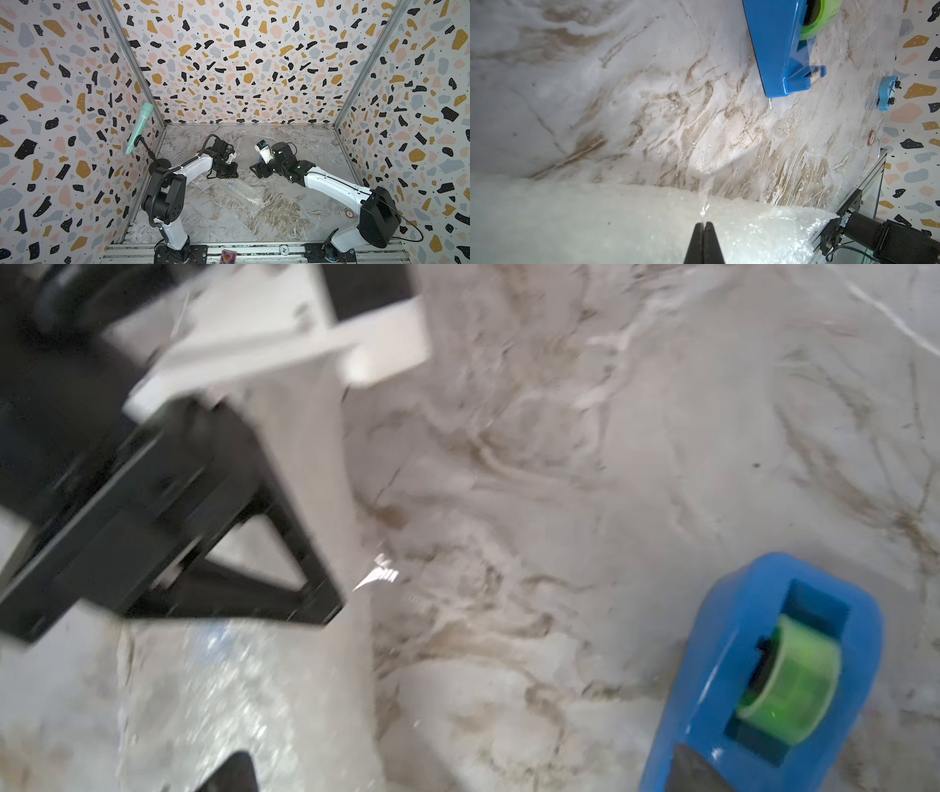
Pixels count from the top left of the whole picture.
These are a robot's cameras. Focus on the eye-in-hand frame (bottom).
> How far is the blue tape dispenser located at (766, 667) in front of your fingers, counting only the gripper's forward direction? Give it in cm.
8.9 cm
> Should the TCP slide left or right to align with the blue tape dispenser located at (766, 667)?
right
